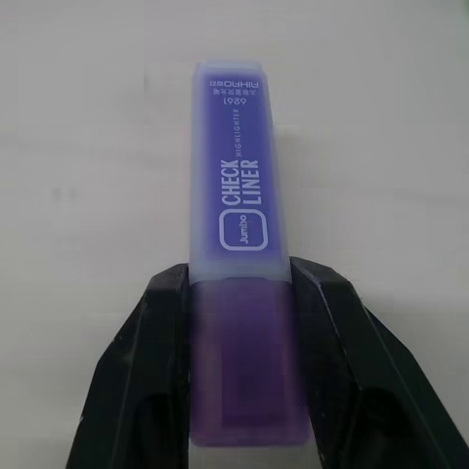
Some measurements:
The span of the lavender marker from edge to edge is 0.9 inches.
